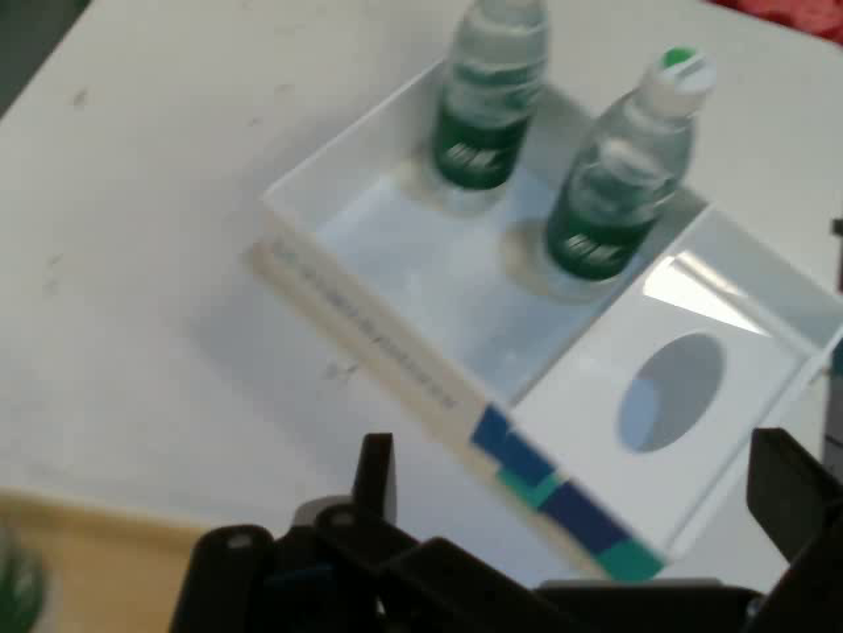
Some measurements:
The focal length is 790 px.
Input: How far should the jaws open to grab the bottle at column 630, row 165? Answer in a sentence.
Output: That'd be about 2.1 inches.
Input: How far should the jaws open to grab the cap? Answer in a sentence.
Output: That'd be about 1.2 inches.
